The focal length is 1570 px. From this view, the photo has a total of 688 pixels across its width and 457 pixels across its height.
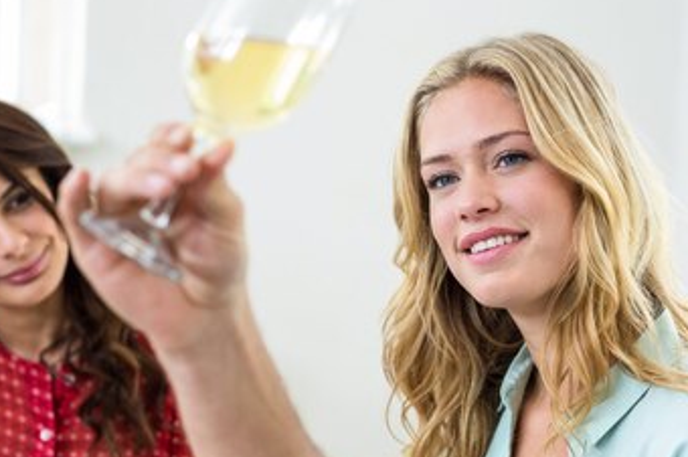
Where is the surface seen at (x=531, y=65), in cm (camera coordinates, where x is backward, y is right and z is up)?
(-185, 22, 19)

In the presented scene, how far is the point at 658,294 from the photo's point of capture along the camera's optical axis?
74.8 inches

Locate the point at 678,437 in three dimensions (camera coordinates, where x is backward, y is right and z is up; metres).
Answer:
(-1.69, 0.36, -0.23)

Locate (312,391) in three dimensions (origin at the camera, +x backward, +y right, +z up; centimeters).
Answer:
(-342, -7, -35)

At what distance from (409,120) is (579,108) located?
0.23 metres

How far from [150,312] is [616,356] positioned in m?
0.87

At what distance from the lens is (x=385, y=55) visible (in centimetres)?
340

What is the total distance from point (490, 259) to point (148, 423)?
2.44ft

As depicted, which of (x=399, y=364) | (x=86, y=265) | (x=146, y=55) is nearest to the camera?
(x=86, y=265)

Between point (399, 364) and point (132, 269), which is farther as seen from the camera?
point (399, 364)

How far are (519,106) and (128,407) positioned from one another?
821 mm

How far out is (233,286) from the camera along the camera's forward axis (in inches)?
42.4

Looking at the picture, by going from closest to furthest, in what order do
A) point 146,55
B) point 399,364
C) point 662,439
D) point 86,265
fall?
point 86,265, point 662,439, point 399,364, point 146,55

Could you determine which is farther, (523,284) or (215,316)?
(523,284)

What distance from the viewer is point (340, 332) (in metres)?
3.43

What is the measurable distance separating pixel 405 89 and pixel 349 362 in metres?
0.61

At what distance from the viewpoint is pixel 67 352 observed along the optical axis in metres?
2.38

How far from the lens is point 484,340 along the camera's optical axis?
79.6 inches

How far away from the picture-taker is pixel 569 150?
1.83m

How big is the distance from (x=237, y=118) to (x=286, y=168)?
2.34 m

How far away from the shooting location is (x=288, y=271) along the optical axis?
3414 mm

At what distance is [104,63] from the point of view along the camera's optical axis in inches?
132
